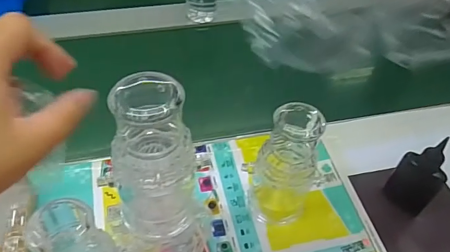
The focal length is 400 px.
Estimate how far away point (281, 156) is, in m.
0.45
